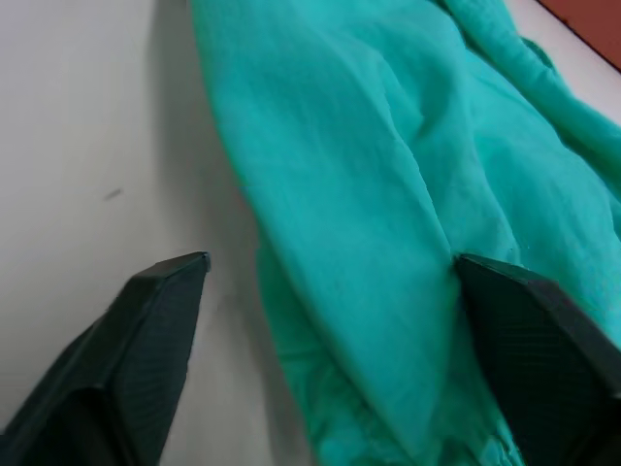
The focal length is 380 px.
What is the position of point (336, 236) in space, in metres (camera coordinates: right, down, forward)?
(0.007, 0.002, 0.095)

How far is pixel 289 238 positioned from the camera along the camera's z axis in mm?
93

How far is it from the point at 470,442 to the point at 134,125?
0.439ft

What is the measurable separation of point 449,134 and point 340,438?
0.292 feet

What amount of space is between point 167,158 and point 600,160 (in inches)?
6.94

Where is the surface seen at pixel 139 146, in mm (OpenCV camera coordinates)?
(-57, -28, 127)

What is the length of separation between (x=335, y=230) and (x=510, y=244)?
0.050 meters

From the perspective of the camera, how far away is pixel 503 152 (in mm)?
126

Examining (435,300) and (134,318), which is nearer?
(134,318)

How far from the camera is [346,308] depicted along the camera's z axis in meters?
0.087

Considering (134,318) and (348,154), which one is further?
(348,154)

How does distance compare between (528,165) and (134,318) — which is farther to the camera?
(528,165)

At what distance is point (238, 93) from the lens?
110 millimetres

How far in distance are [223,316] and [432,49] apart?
4.52 inches

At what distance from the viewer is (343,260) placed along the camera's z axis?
0.302 feet

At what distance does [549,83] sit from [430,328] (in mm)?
160

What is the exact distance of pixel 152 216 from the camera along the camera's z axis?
0.116 metres

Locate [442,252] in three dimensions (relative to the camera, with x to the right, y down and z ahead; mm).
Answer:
(34, 6, 96)

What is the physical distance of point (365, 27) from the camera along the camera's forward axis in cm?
13.8

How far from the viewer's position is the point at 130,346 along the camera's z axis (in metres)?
0.060

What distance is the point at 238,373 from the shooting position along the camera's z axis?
3.76 inches
